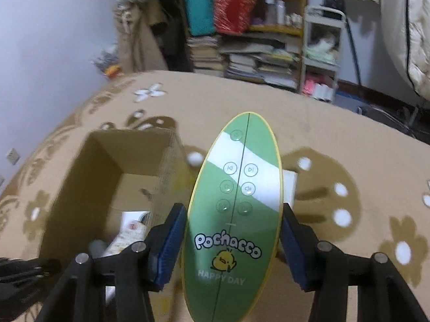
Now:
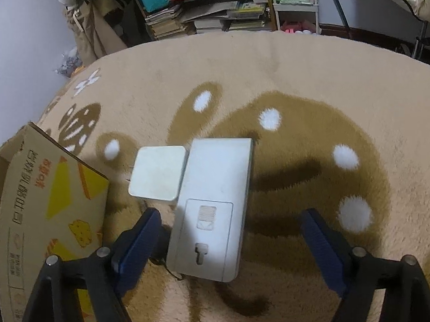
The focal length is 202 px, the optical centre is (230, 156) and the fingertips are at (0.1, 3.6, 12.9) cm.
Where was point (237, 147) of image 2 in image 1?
[288, 175]
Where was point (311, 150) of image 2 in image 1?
[323, 183]
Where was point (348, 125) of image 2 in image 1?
[344, 173]
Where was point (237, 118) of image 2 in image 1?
[285, 159]
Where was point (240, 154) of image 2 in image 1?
[288, 179]
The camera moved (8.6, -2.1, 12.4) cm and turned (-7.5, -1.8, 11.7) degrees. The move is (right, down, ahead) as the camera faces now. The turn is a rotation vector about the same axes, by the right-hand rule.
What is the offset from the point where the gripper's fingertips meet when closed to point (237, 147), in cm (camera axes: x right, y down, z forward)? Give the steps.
Same point in image 1: (288, 175)
Lens distortion: small
With the camera's turn undone = (288, 175) rotated by (7.5, 1.8, -11.7) degrees = (295, 136)
Shift in x = 295 − 237 = 58 px
Pixels from centre = 295 − 230 = 65 px
Depth = (focal length × move right − pixels from centre × move ahead) / shift = (202 × 8.6 − 65 × 12.4) / 58 = (1737.2 − 806) / 58 = 931.2 / 58 = 16.1 cm
Right of the camera = (x − centre x) × depth / focal length = (237 − 230) × 16.1 / 202 = 0.6 cm
Down from the camera = (y − centre y) × depth / focal length = (147 − 156) × 16.1 / 202 = -0.7 cm
From the fingertips = (right, down, depth) − fingertips = (0.6, -0.7, 16.1) − (0.1, 3.6, 12.9) = (0.5, -4.3, 3.2) cm
Between the fingers? no
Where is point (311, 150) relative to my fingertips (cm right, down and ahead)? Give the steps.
Same point in image 1: (323, 183)
Lens distortion: too large to triangulate
Estimated depth ≈ 14.7 cm
Right of the camera ≈ 6.2 cm
Down from the camera ≈ -0.4 cm
From the fingertips = (right, down, depth) − fingertips = (6.2, -0.4, 14.7) − (0.1, 3.6, 12.9) = (6.1, -4.0, 1.8) cm
Between the fingers? no
